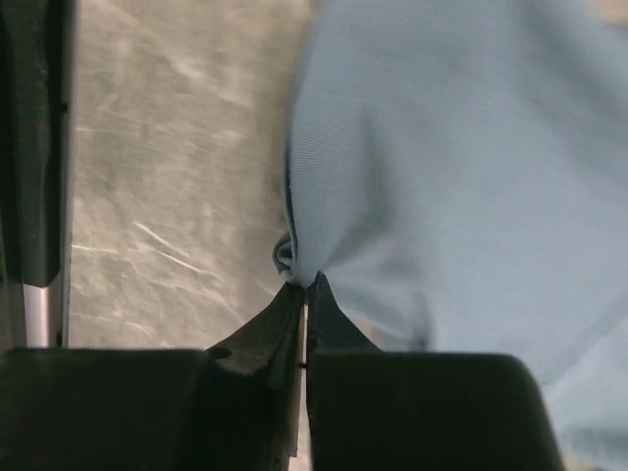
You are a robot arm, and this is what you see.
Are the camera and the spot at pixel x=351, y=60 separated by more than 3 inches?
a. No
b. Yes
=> b. Yes
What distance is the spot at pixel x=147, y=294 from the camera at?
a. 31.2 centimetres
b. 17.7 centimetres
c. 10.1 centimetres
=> b. 17.7 centimetres
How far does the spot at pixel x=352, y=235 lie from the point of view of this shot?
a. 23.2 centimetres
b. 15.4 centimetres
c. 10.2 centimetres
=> b. 15.4 centimetres
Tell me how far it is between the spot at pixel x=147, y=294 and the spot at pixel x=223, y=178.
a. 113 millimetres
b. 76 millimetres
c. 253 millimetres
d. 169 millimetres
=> b. 76 millimetres
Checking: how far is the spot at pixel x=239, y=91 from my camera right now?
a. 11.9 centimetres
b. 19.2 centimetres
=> a. 11.9 centimetres
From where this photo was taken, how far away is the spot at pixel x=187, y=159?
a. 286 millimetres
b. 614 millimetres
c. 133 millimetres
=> c. 133 millimetres
